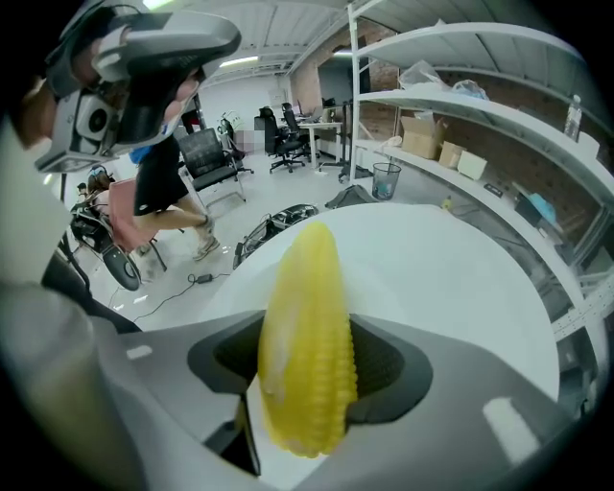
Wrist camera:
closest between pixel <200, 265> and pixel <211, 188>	pixel <200, 265>
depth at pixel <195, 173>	1.31 m
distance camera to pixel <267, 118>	1.89 m
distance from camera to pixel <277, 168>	2.44 m
